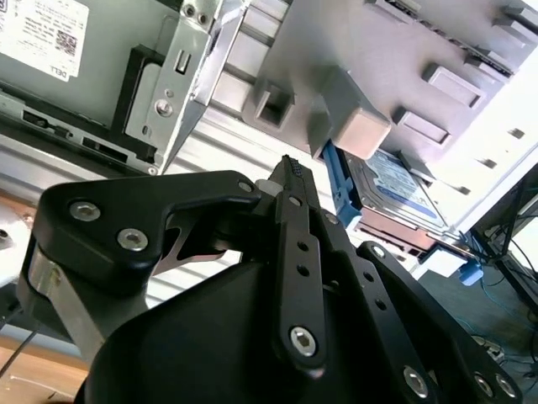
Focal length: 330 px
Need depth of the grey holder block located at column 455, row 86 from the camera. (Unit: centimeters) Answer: Approximately 31.2 centimeters.
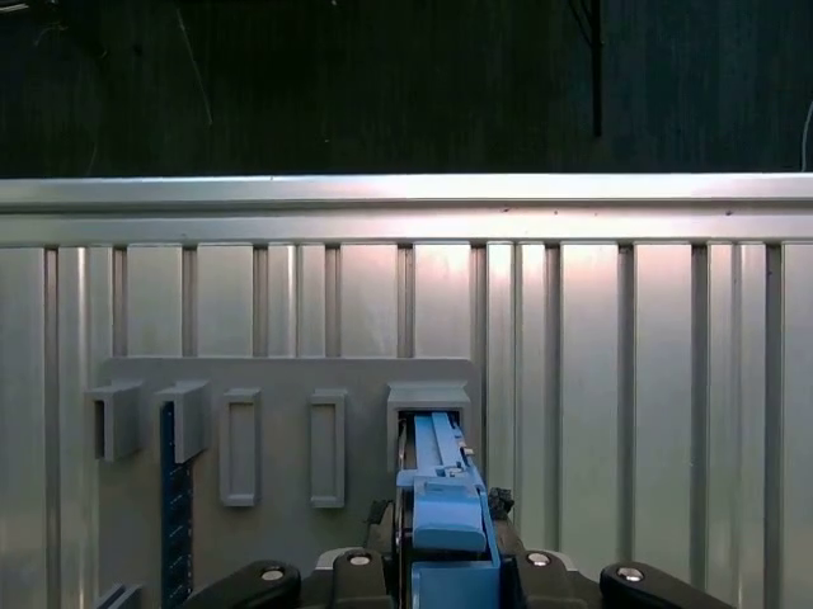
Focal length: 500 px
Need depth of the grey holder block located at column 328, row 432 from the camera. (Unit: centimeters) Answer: Approximately 25.9 centimeters.
